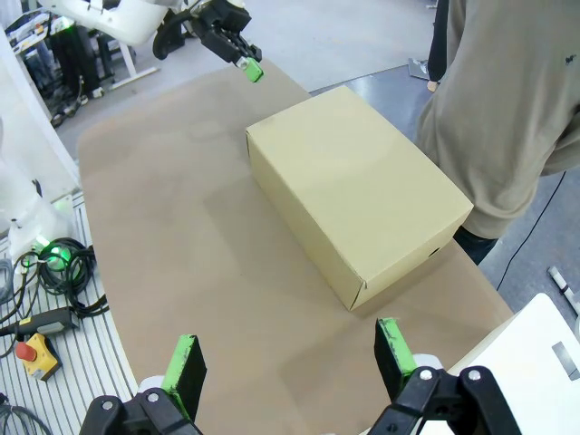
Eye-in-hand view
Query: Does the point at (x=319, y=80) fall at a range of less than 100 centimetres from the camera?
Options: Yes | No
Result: No
